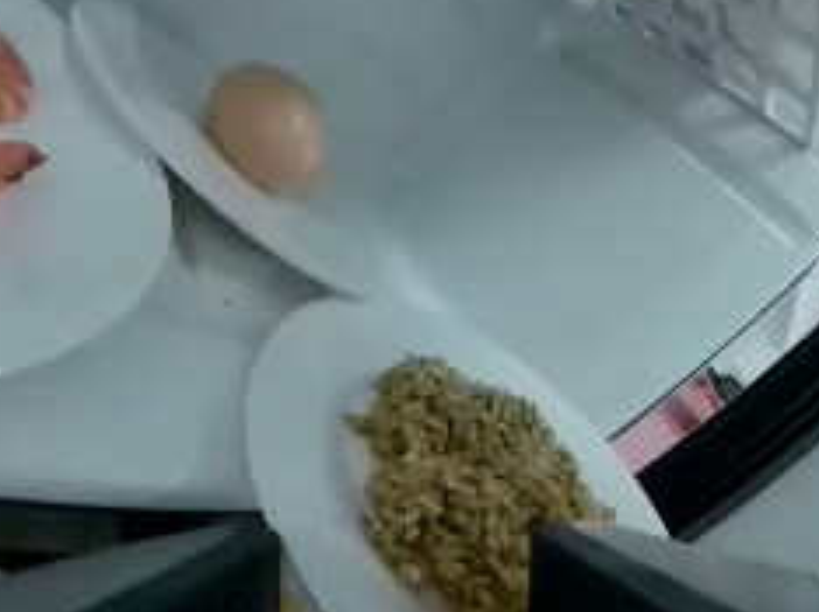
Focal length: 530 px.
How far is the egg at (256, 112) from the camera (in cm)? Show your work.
Physical size ~ 5.0 cm
Edges: (220, 76), (317, 173)
Size in the image = sqrt((317 - 220)**2 + (173 - 76)**2) = 137 px
Distance from the camera = focal length * physical size / size in the image = 530 * 5.0 / 137 = 19.3 cm
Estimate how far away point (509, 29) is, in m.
0.295
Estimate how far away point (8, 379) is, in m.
0.075
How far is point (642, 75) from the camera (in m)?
0.267
